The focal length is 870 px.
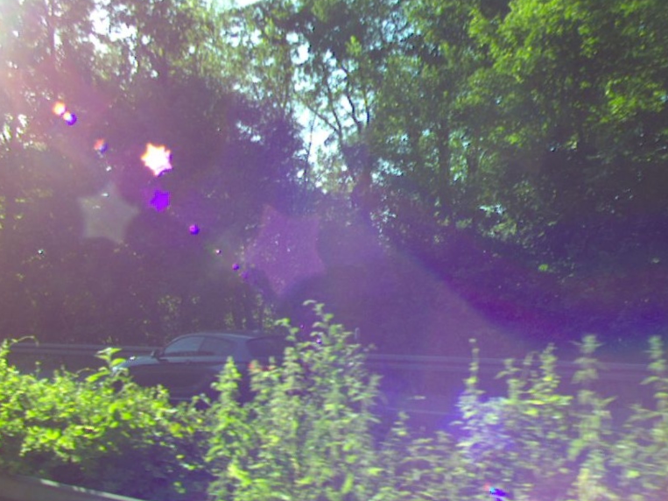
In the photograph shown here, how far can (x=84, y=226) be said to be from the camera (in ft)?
91.7

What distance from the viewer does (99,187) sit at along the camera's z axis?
25399 millimetres

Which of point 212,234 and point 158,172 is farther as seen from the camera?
point 158,172

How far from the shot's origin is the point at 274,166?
26497mm

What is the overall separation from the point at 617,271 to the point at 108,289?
15820 mm

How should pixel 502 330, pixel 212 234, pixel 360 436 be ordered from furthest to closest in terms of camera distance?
pixel 212 234, pixel 502 330, pixel 360 436

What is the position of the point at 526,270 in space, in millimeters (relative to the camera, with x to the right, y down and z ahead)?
(4183, 444, 19509)

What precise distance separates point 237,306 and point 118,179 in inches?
255

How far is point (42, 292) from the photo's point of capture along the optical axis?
2984cm

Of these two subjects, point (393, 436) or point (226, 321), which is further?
point (226, 321)

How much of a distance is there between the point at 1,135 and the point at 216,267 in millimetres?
12390

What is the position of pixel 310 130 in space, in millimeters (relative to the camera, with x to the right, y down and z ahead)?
(-722, -3302, 25019)

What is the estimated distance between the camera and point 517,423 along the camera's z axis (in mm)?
14064

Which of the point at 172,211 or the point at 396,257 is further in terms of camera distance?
the point at 172,211

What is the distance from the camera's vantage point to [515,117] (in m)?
18.9

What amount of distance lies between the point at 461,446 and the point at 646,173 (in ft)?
26.2

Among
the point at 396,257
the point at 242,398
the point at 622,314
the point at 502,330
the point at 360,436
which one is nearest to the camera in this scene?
the point at 360,436

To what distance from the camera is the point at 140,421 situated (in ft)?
48.0

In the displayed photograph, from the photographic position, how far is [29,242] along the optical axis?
2684 centimetres

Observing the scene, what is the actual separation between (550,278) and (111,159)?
14333 millimetres

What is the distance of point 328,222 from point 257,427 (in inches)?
385

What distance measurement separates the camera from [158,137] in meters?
25.2

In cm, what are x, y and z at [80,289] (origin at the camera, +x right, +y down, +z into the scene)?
(-841, 125, 2837)
